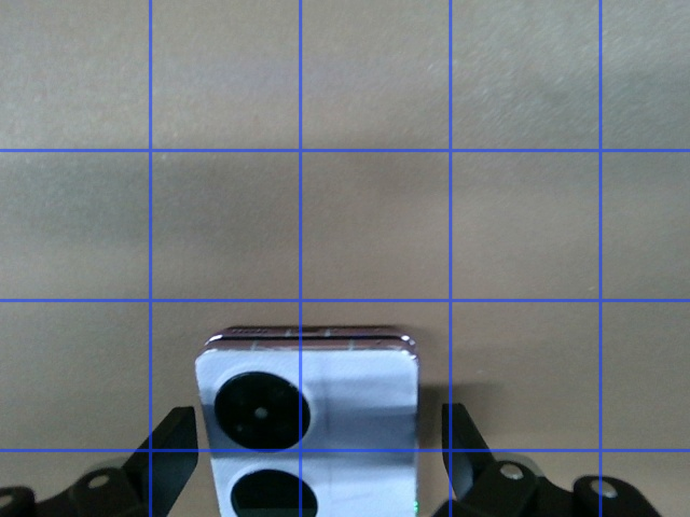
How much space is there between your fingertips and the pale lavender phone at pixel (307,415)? 3.0 cm
